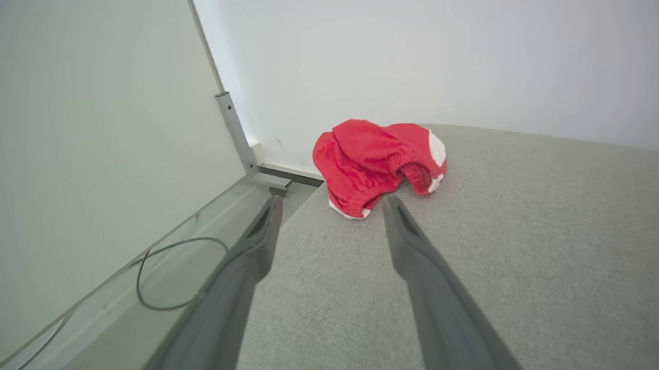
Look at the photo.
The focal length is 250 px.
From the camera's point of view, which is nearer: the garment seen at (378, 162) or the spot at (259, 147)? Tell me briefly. The garment seen at (378, 162).
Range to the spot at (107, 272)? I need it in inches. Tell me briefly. Roughly 24.8 inches.
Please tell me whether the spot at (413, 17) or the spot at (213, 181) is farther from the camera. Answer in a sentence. I think the spot at (213, 181).
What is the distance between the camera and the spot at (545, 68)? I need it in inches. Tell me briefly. 17.5 inches or so.
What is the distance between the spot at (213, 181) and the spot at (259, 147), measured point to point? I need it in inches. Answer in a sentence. I get 8.1 inches.
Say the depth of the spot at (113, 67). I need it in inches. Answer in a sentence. Its depth is about 21.7 inches.
